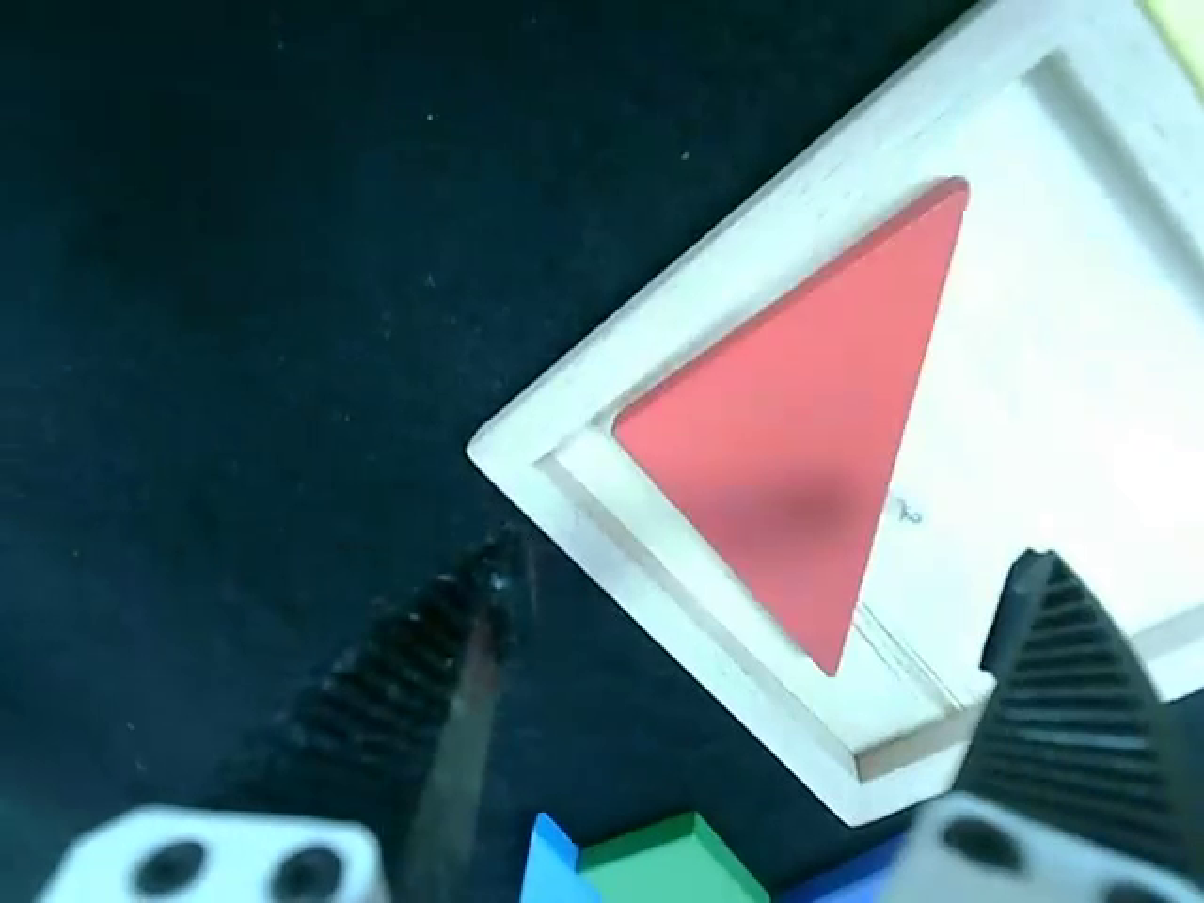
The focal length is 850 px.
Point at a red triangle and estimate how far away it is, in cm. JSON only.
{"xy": [809, 416], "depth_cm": 15.4}
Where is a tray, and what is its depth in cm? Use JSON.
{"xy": [753, 247], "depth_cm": 14.2}
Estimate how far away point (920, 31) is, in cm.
12.8
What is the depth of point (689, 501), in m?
0.165
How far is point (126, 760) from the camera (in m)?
0.238
